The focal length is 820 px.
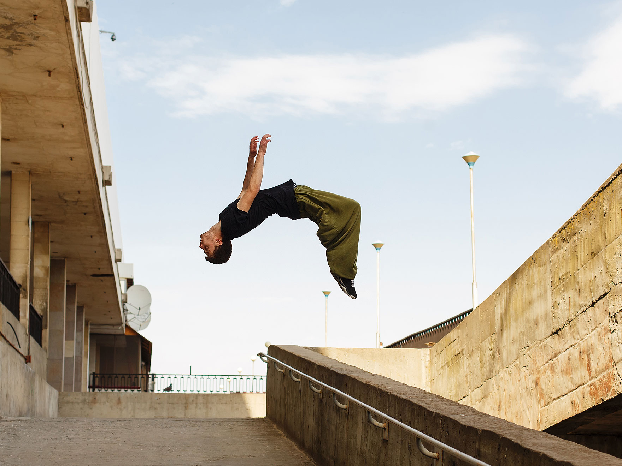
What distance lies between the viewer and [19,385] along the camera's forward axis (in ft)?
41.1

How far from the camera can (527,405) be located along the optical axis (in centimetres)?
1039

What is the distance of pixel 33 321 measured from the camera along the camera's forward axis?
1997 cm

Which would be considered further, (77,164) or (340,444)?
(77,164)

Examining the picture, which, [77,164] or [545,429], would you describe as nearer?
[545,429]

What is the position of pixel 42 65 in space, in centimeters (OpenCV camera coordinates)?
(-410, -256, 1256)

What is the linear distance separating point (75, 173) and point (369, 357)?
7.33m

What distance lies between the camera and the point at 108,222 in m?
22.5

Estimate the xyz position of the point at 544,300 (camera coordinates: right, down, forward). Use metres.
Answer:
(2.83, 0.81, 9.98)

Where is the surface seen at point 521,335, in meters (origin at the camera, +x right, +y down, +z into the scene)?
(2.74, 1.34, 10.76)

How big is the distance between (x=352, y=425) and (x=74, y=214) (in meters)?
15.7

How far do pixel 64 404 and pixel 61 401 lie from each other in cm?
12

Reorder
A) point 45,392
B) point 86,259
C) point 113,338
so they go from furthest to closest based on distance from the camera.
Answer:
point 113,338 > point 86,259 > point 45,392

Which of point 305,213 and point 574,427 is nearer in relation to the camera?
point 305,213

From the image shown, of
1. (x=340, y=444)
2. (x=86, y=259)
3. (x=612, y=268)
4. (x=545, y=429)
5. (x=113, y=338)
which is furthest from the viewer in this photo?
(x=113, y=338)

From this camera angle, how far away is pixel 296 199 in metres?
6.69

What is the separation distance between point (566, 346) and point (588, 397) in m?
0.84

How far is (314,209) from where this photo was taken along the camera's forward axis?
22.1 ft

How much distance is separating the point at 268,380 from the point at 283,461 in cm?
342

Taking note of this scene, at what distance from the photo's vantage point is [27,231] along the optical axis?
1814cm

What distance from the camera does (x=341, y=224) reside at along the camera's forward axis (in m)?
6.70

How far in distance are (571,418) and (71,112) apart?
9669 millimetres

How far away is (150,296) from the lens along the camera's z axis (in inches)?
1463
